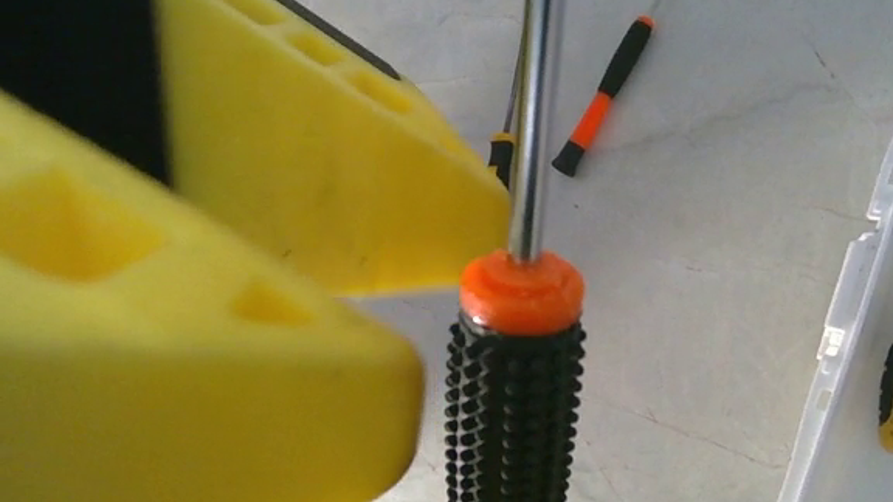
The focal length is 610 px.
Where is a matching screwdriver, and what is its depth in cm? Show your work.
Location: (515, 352)
Edges: (459, 318), (580, 324)
Apparent size = √((580 - 459)² + (324 - 318)²) = 121 px
True size ≈ 1.3 cm
Depth = focal length · true size / apparent size = 610 · 1.3 / 121 = 6.6 cm
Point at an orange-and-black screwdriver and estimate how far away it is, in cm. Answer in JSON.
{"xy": [628, 51], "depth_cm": 33.8}
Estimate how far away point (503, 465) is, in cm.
6.7
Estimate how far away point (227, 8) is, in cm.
9.4
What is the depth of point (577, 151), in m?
0.350
